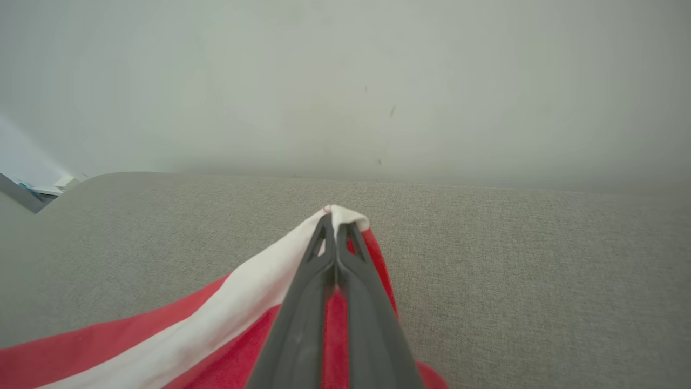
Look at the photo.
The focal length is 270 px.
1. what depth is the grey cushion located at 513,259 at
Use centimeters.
The grey cushion located at 513,259 sits about 18.0 cm away.
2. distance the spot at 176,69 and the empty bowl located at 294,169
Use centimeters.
This photo doesn't show any empty bowl.
